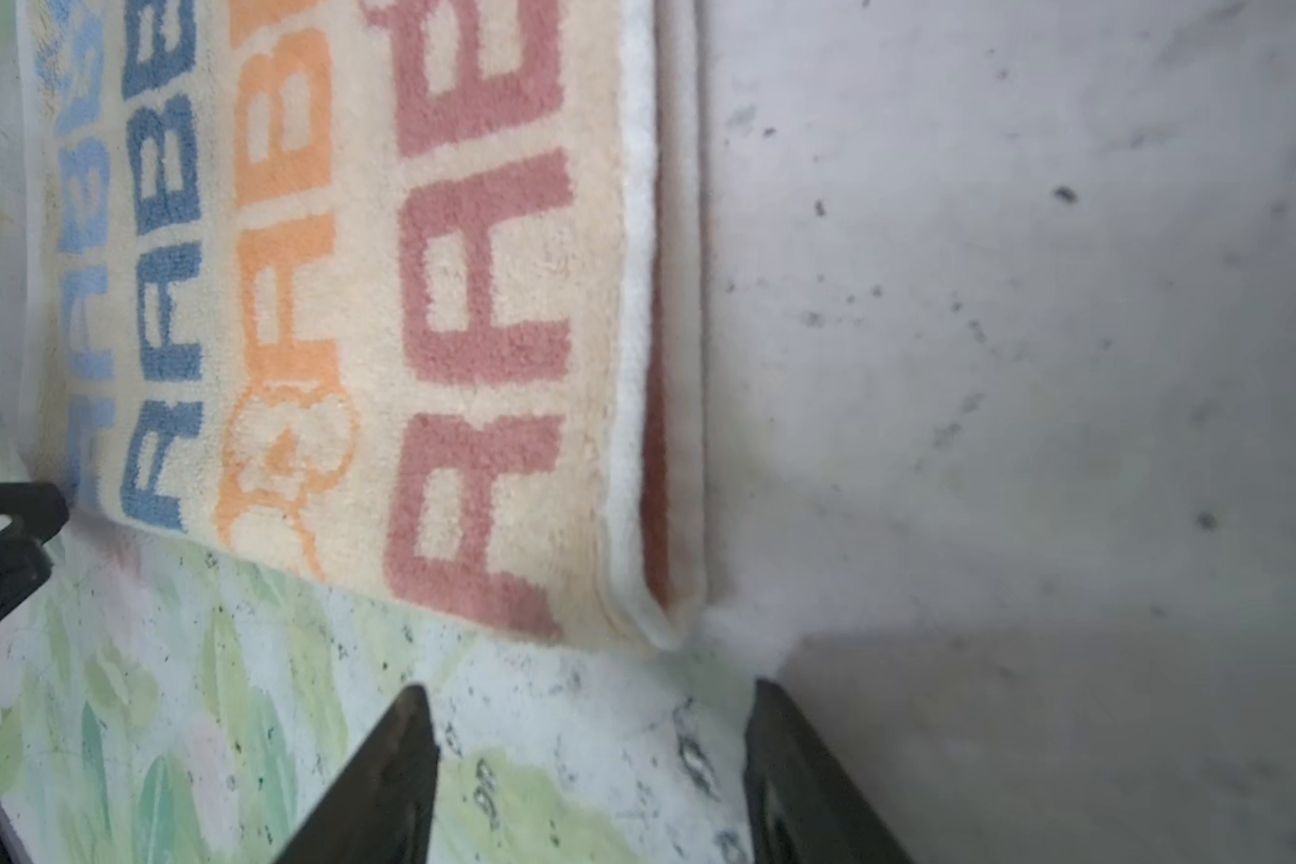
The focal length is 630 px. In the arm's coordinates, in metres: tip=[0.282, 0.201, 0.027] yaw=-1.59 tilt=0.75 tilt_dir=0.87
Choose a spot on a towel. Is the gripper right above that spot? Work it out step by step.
Towel: at (365, 311)
Spot straight below the gripper: (640, 672)
Gap right in the image: about -0.059 m
Gap up in the image: about 0.059 m
Image right, in the arm's axes = (cos(yaw), sin(yaw)) = (cos(-1.59), sin(-1.59)) = (-0.019, -1.000)
Image up, in the arm's axes = (-sin(yaw), cos(yaw)) = (1.000, -0.019)
Move = gap right * image right + gap up * image up = -0.059 * (-0.019, -1.000) + 0.059 * (1.000, -0.019) = (0.060, 0.058) m
Target = tip + move = (0.282, 0.201) + (0.060, 0.058) = (0.342, 0.259) m
Length of the move = sqrt(0.060^2 + 0.058^2) = 0.083 m
Lined up (within 0.02 m)? 0.083 >= 0.02, so no
